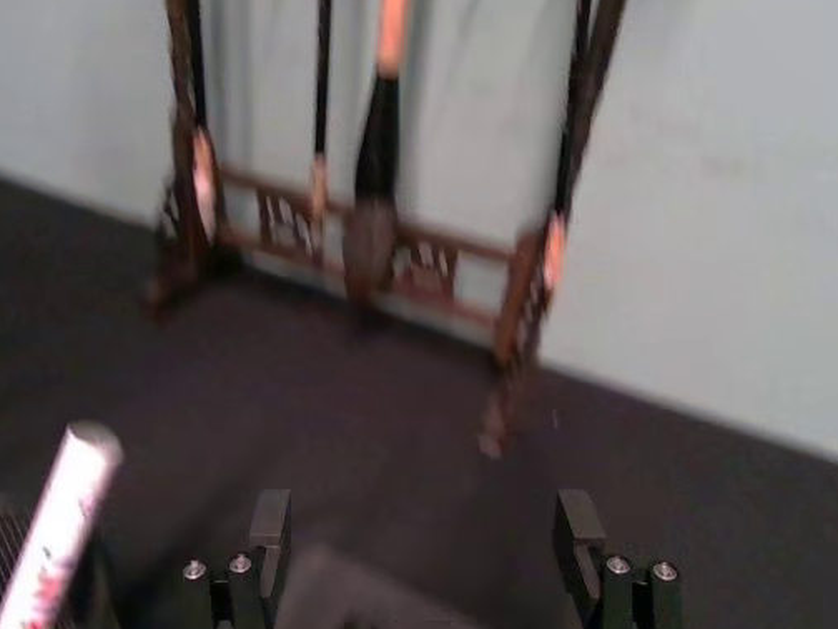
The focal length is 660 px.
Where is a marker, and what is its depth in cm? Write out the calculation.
Location: (40, 586)
Opposite edges: (19, 557), (71, 578)
Apparent size = √((71 − 19)² + (578 − 557)²) = 56 px
Real size ≈ 1.7 cm
Distance from the camera = focal length × real size ÷ apparent size = 660 × 1.7 ÷ 56 = 20.0 cm
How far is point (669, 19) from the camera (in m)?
0.329
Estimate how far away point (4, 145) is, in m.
0.629
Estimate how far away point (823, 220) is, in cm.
34.2
